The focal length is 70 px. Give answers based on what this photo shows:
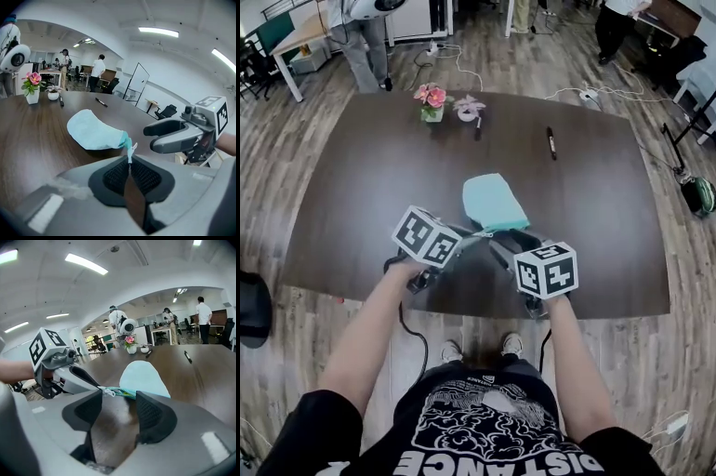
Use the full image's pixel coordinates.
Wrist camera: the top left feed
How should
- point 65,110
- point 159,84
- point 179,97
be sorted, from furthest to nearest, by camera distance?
point 159,84, point 179,97, point 65,110

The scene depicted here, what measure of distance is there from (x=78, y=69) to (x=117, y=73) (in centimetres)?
270.5

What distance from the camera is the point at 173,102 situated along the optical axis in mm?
2113

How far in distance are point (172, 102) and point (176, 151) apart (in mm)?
2908

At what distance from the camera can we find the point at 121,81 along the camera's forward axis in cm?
328.3

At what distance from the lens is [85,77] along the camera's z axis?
4.21 m

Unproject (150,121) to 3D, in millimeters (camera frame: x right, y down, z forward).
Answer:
(242, 29, 492)

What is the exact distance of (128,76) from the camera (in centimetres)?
302.7

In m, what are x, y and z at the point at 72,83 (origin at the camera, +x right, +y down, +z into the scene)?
(-2.657, -1.951, 3.488)

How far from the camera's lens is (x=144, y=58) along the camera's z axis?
2.41 m

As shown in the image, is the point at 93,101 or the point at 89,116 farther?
the point at 93,101

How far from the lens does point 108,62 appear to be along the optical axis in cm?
339.3

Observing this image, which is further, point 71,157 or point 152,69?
point 152,69

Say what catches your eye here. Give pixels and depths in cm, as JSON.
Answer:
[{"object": "pouch", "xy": [95, 133], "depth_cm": 20.2}]

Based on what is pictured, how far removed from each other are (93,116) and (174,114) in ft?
9.61

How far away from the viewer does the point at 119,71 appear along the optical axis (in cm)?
325.5

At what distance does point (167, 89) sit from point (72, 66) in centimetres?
576.7

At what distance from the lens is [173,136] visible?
9.2 centimetres
